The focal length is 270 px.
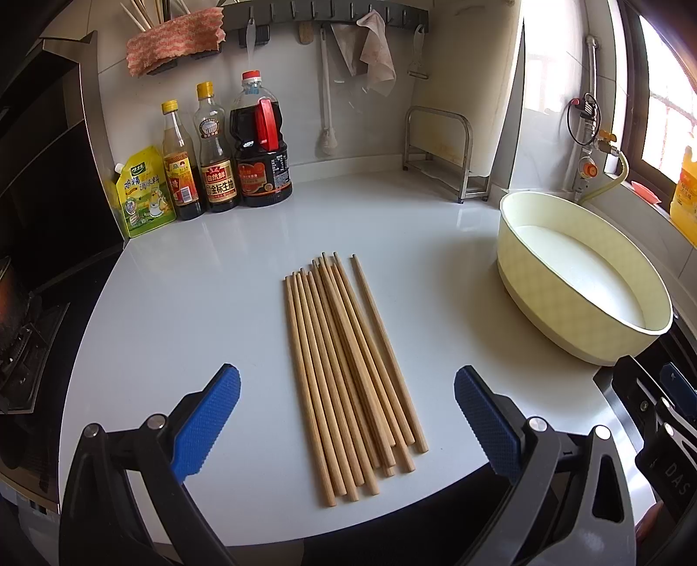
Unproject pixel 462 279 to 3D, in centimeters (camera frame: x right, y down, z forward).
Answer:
(13.7, -1.5, 29.7)

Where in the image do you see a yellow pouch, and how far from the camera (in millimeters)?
[142,191], 405 millimeters

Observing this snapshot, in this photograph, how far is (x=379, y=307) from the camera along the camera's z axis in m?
0.270

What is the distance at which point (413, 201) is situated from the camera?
0.458m

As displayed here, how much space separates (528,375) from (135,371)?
392mm

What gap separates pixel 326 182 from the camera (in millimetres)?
541

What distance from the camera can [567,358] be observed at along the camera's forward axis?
202 millimetres

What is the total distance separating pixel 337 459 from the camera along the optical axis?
159 millimetres

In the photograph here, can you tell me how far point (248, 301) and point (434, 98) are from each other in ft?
1.723

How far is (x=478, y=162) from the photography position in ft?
1.254

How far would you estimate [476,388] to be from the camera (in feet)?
0.292

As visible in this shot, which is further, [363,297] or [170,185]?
[170,185]

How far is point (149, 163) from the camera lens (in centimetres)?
39.1

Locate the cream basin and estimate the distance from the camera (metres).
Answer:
(544, 314), 0.207 metres

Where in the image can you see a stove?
(21, 340)

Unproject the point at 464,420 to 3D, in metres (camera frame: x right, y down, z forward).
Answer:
(0.091, 0.100, 0.176)

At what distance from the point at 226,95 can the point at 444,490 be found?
64.5cm

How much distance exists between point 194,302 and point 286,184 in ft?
0.953

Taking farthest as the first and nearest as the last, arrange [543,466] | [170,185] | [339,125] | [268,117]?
[339,125], [170,185], [268,117], [543,466]

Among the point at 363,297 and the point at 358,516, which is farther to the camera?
the point at 363,297

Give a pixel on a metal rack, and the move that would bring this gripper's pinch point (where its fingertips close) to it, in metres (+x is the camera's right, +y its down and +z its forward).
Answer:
(440, 152), offset (0.189, -0.317, 0.335)
